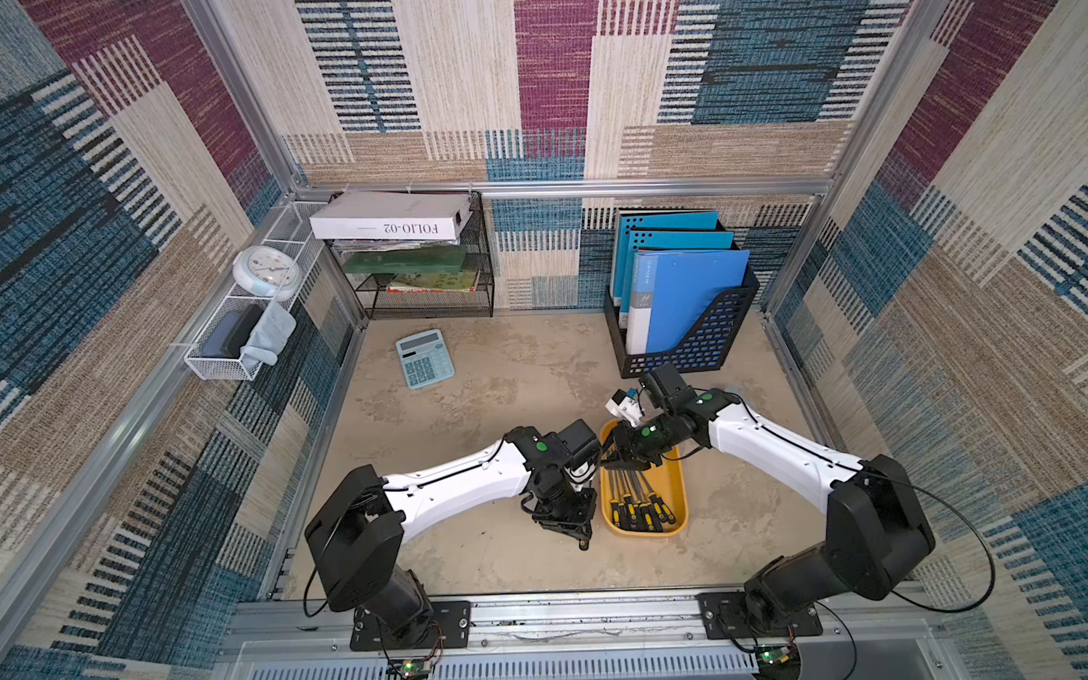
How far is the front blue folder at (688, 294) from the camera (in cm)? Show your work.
Real size ≈ 19.9 cm
Opposite edges: (688, 249), (688, 338)
Size in the image = 338 - 249 = 89 px
Focal length ≈ 430 px
Distance = focal length * real size / size in the image = 430 * 19.9 / 89 = 96.1 cm
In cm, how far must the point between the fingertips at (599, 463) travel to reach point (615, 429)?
8.7
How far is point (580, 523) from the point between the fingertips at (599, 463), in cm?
15.9
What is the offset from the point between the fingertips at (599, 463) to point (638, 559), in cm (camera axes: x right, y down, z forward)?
7.7, 18.8, 1.8
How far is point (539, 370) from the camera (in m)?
1.11
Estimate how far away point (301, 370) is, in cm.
98.8
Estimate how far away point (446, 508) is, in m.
0.48
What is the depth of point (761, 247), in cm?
112.1
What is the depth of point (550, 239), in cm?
109.8
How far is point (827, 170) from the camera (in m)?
0.95
